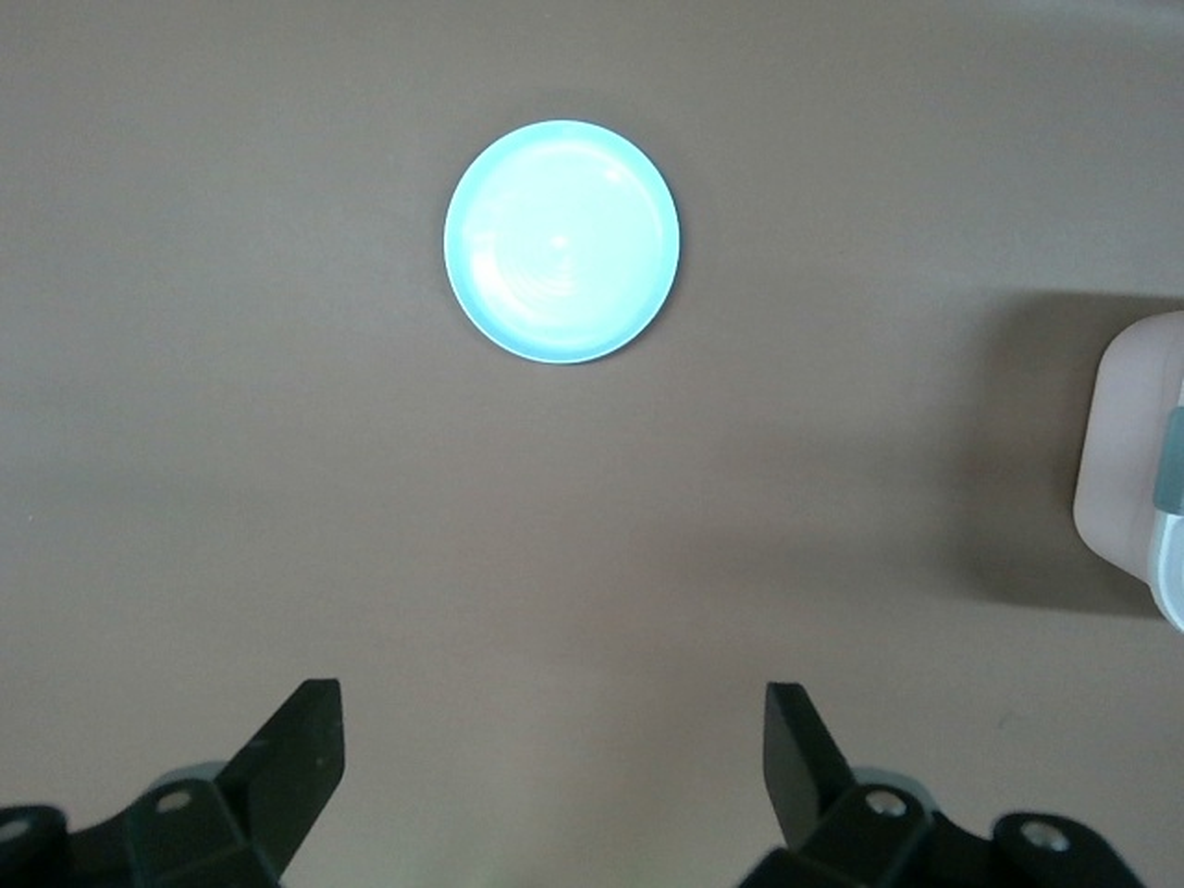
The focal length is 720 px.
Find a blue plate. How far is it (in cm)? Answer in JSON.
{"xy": [561, 230], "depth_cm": 57.1}
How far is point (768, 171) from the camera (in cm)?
55.9
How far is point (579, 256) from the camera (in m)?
0.57
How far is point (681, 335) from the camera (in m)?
0.58
